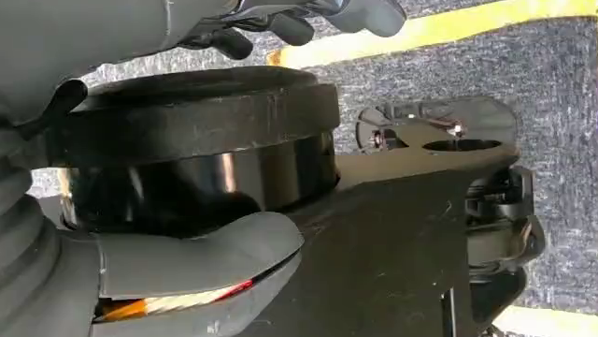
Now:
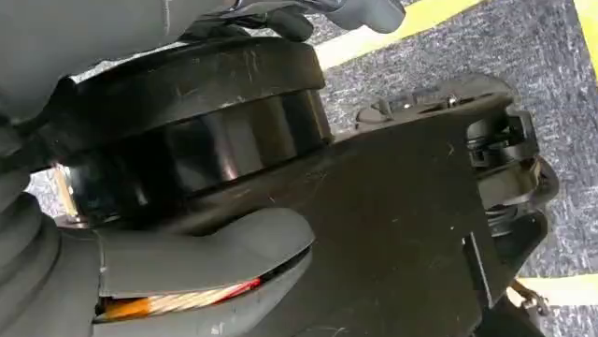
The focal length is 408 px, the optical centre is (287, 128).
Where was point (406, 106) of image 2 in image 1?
[411, 116]
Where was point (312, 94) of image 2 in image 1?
[325, 133]
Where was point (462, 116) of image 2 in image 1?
[467, 172]
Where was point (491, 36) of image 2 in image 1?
[509, 63]
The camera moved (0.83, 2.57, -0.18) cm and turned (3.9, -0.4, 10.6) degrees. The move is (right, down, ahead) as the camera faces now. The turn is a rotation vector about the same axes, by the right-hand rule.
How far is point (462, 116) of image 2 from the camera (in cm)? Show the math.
In image 1: (467, 172)
Lens distortion: small
With the camera's turn undone = (467, 172) rotated by (-3.9, 0.4, -10.6) degrees = (479, 166)
Parallax in y = 166 − 116 = 50 px
Pixels from centre = 166 − 128 = 38 px
Depth = (focal length × move down − pixels from centre × move ahead) ÷ parallax = (408 × 2.57 − 38 × (-0.18)) ÷ 50 = (1048.56 − (-6.84)) ÷ 50 = 1055.4 ÷ 50 = 21.1 cm
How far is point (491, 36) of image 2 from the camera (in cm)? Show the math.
In image 1: (509, 63)
Lens distortion: small
With the camera's turn undone = (509, 63) rotated by (-3.9, 0.4, -10.6) degrees = (497, 51)
Parallax in y = 51 − 36 = 15 px
Pixels from centre = 51 − 128 = -77 px
Depth = (focal length × move down − pixels from centre × move ahead) ÷ parallax = (408 × 2.57 − (-77) × (-0.18)) ÷ 15 = (1048.56 − 13.86) ÷ 15 = 1034.7 ÷ 15 = 69.0 cm
